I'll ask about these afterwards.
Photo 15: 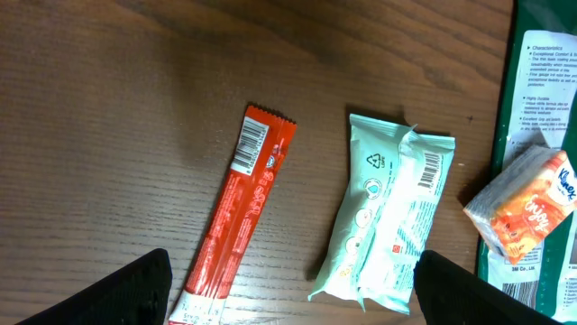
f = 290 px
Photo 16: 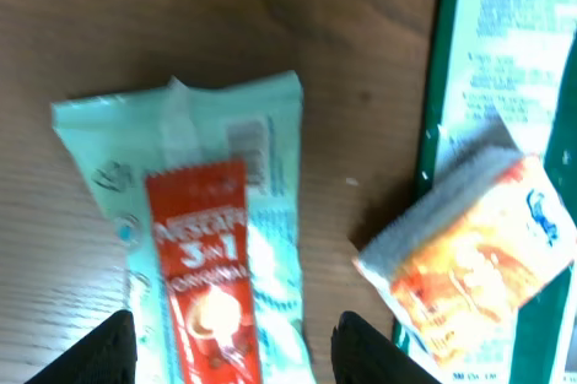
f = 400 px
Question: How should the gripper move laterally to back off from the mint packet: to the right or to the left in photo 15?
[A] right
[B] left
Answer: B

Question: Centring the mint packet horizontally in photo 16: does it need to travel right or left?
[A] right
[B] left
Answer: A

